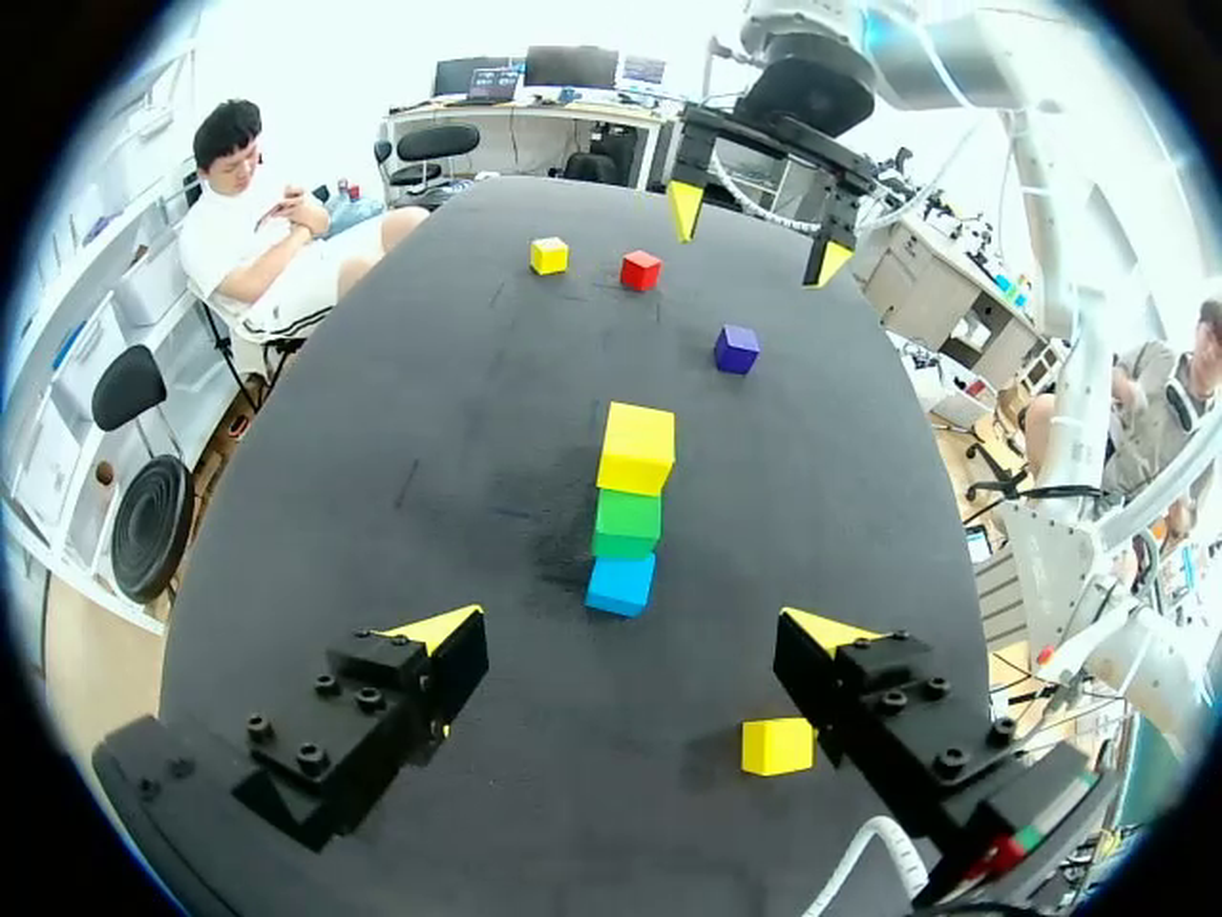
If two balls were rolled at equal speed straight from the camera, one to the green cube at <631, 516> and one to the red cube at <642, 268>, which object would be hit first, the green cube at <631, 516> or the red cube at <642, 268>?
The green cube.
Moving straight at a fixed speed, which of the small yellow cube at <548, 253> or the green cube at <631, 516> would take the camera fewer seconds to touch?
The green cube.
